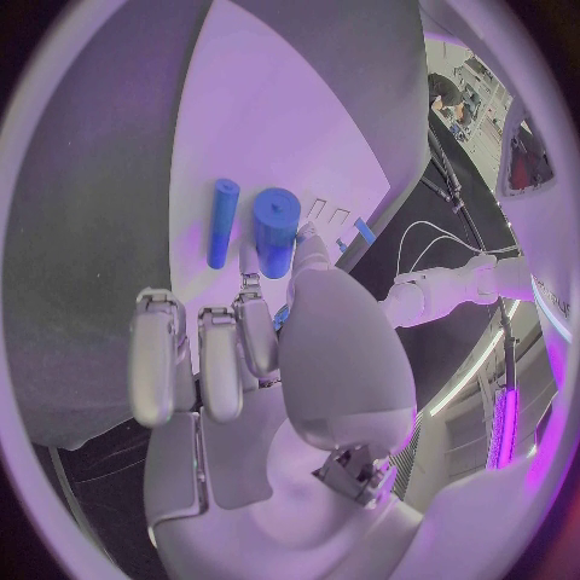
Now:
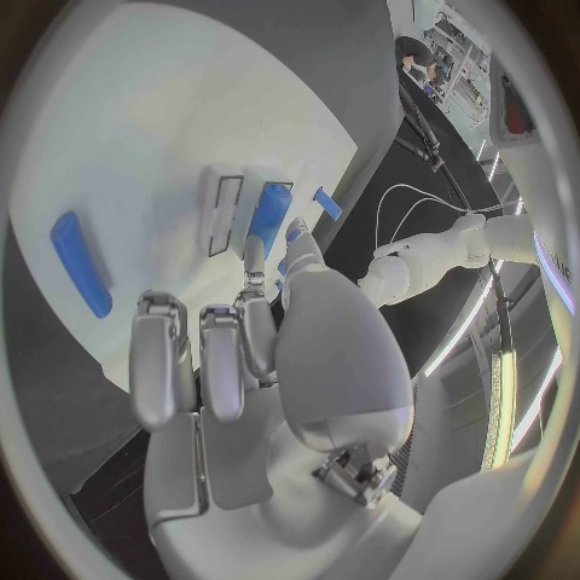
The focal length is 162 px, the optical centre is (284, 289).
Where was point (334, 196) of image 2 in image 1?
[368, 225]
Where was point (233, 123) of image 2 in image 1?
[327, 163]
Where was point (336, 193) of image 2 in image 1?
[368, 223]
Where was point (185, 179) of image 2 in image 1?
[293, 190]
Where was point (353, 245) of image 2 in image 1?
[374, 272]
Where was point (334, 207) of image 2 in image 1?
[370, 233]
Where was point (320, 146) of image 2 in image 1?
[366, 185]
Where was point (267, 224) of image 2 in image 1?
moved
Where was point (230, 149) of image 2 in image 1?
[320, 179]
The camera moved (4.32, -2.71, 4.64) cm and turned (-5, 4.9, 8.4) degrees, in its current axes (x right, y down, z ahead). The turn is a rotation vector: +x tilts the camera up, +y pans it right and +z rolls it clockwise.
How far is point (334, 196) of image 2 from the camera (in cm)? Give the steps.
Same point in image 1: (368, 225)
Lens distortion: too large to triangulate
Depth by eye: about 31.8 cm
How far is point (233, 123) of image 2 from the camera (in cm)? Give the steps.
Same point in image 1: (327, 163)
Lens distortion: too large to triangulate
Depth by eye: about 7.4 cm
